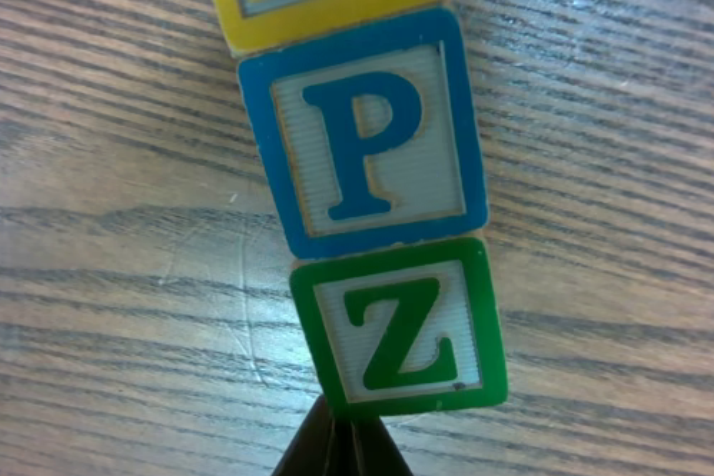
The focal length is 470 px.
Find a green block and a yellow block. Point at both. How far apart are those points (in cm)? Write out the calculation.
Green block: pixel (397, 306), depth ≈ 7.3 cm
Yellow block: pixel (266, 20), depth ≈ 6.1 cm
Difference in the image plane ≈ 4.3 cm
Depth difference = 7.3 - 6.1 = 1.2 cm
Total distance = √(difference in the image plane² + depth difference²) = √(4.3² + 1.2²) = 4.5 cm
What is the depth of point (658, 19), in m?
0.078
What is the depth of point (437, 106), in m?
0.062
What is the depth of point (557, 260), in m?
0.096
